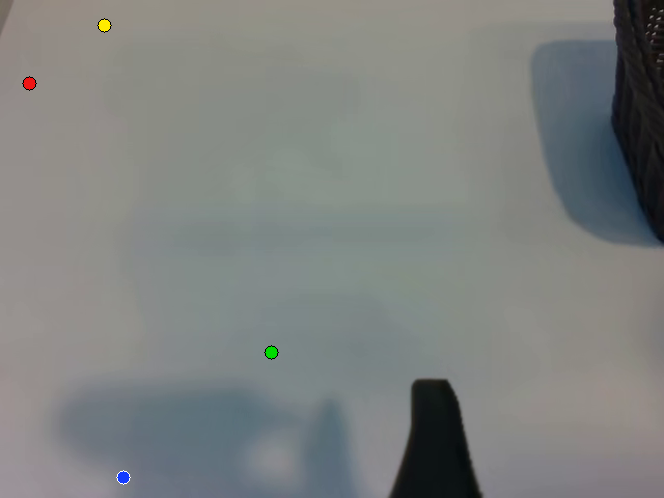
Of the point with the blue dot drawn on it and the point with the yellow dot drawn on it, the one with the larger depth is the point with the yellow dot drawn on it.
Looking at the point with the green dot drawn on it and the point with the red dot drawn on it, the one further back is the point with the red dot drawn on it.
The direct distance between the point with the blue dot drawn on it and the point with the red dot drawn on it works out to 0.26 metres.
